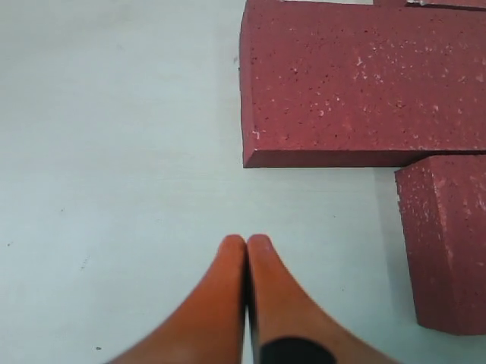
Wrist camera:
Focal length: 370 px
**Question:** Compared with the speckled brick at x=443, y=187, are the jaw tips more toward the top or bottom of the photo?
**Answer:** bottom

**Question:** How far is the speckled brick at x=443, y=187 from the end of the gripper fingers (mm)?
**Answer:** ~199mm

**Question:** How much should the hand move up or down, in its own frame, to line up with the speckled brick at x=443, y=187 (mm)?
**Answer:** down: 35mm

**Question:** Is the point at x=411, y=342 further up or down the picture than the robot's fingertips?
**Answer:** down

